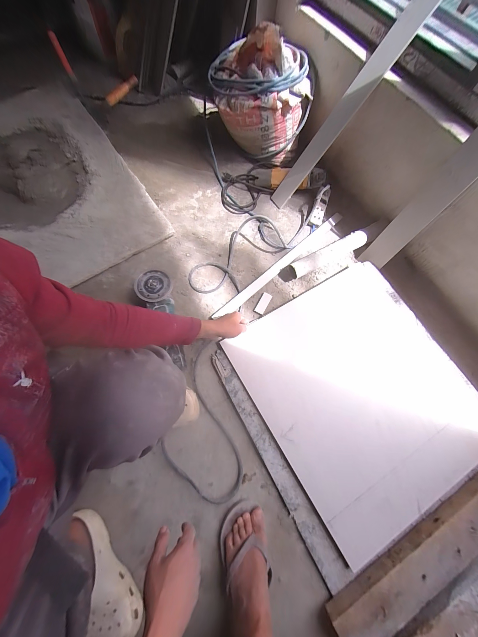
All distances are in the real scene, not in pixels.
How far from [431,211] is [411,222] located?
4.6cm

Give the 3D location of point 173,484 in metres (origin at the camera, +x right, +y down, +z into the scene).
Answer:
(-0.161, 0.411, 0.568)

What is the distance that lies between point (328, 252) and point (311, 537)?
73.8 cm

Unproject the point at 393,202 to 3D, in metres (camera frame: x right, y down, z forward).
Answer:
(0.463, -0.350, 0.692)

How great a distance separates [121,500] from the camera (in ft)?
1.810

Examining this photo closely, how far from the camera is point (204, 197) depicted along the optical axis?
2.714 ft

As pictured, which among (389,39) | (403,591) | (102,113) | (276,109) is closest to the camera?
(403,591)

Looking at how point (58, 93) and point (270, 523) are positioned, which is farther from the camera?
point (58, 93)

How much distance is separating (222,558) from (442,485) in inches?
21.33

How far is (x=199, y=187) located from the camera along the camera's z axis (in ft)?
2.717

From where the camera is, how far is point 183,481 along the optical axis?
0.571 meters

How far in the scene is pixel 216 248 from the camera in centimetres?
77.0

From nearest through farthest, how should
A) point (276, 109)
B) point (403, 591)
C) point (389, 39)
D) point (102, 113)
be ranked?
point (403, 591) → point (389, 39) → point (276, 109) → point (102, 113)

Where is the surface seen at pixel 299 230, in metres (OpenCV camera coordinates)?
(0.206, -0.301, 0.790)

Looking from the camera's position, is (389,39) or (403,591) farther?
(389,39)

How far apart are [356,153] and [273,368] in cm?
72.8

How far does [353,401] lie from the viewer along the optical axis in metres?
0.594

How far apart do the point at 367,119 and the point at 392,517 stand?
1.023 m

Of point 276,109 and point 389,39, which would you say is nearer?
point 389,39

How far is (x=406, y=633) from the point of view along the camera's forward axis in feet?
1.502

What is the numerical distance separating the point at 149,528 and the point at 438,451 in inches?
28.40

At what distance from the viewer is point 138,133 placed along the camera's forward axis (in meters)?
0.865

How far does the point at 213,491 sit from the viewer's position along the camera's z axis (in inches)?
22.14
